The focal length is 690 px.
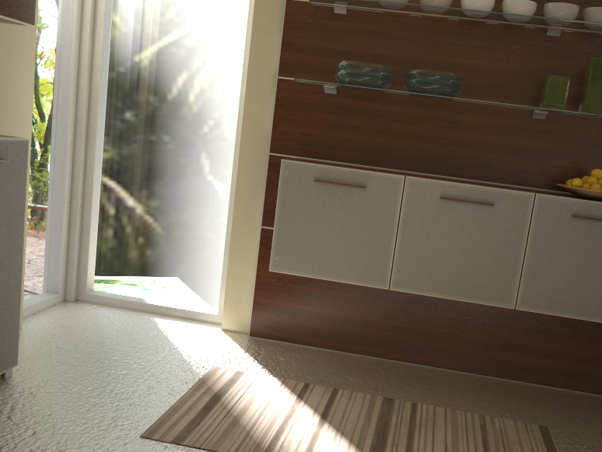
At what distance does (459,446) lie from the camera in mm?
2762

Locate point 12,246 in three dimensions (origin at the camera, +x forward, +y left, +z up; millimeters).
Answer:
(2840, 1164, -83)

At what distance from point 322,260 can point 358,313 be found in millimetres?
514

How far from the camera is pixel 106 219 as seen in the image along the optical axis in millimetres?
4177

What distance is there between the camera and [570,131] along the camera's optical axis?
11.4 ft

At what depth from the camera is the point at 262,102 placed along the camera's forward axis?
3796 mm

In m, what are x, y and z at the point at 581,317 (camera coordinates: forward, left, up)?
(3.23, -1.34, -0.43)

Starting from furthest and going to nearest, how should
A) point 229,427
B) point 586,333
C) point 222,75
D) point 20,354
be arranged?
point 222,75
point 586,333
point 20,354
point 229,427

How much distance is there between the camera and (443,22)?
353 centimetres

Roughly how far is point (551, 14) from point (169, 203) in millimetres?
2293

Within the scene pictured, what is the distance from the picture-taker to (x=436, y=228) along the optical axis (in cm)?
331

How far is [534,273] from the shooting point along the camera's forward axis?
3.25 meters

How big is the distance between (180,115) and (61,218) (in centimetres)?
92

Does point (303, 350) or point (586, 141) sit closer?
point (586, 141)

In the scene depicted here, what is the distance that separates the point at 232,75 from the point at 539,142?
1.71 meters

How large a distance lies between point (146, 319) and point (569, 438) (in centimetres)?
237

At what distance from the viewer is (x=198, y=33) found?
12.9ft

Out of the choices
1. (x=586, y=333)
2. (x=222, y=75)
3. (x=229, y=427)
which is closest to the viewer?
(x=229, y=427)

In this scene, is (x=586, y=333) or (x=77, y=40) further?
(x=77, y=40)

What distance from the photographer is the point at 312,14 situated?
12.0ft

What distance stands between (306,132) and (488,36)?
1.05m

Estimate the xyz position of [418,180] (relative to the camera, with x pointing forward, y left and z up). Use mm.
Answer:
(3306, -567, 220)

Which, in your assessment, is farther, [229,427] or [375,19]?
[375,19]
